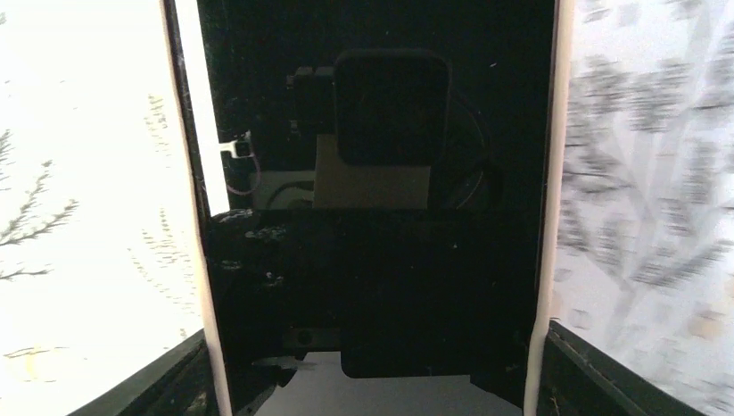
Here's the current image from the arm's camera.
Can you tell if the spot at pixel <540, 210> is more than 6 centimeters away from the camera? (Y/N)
Y
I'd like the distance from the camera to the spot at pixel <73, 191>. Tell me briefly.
Roughly 9.0 centimeters from the viewpoint.
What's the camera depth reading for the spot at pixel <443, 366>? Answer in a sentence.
Its depth is about 8.9 centimeters.
